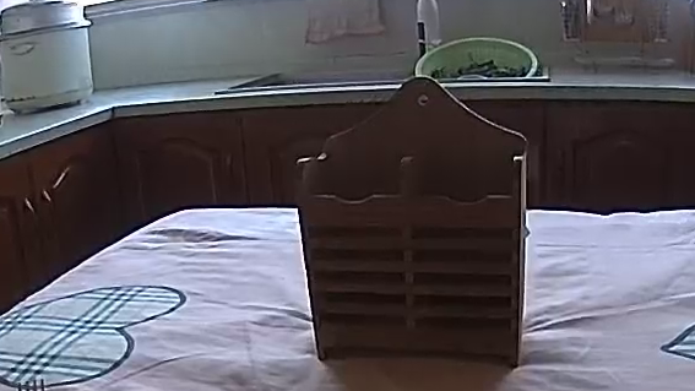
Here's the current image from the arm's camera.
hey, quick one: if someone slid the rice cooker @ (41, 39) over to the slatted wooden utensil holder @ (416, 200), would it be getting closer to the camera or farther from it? Closer.
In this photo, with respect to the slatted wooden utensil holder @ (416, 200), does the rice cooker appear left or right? Left.
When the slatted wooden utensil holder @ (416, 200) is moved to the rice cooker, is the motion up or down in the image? Up.
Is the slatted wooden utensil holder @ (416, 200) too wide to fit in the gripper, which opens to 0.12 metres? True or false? True.
